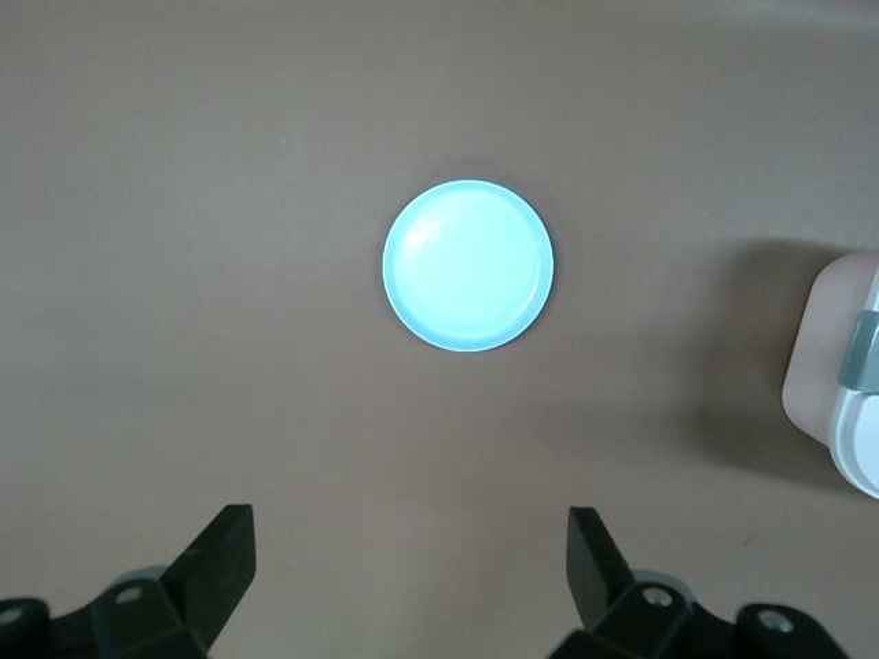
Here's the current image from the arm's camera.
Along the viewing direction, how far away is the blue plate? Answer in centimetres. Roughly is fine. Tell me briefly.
The depth is 59 cm.
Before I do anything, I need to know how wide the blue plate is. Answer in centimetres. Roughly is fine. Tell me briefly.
Something like 19 cm.
